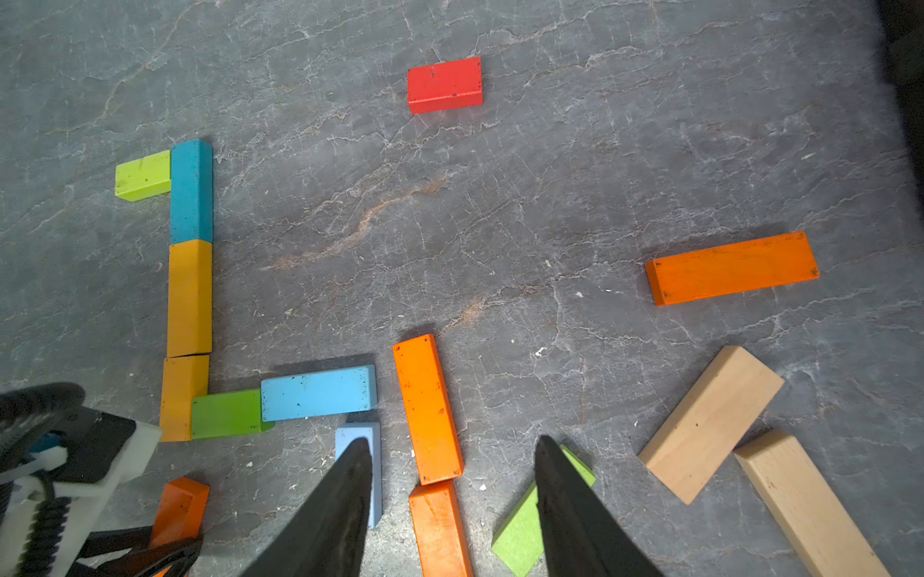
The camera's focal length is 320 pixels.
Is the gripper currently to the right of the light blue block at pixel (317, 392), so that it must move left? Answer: Yes
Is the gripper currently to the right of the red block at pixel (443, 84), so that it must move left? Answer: Yes
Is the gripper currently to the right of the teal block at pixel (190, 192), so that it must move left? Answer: Yes
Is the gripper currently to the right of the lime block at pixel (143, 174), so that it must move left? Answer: Yes
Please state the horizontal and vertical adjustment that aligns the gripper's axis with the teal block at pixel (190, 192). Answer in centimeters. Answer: Aligning the claw with the teal block at pixel (190, 192) in the end effector's frame takes 23.7 cm to the left and 2.5 cm up.
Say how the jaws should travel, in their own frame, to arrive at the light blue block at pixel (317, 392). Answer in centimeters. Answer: Move 10.3 cm to the left, 8.9 cm down and 11.5 cm forward.
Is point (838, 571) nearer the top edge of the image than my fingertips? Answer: No.
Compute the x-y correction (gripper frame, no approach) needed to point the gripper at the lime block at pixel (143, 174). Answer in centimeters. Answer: The sideways and vertical offset from the gripper's axis to the lime block at pixel (143, 174) is 29.2 cm to the left and 3.5 cm up.
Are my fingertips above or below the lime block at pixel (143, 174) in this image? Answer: The fingertips appear below the lime block at pixel (143, 174) in the image.
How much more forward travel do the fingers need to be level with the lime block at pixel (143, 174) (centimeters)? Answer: Something like 24.3 cm.
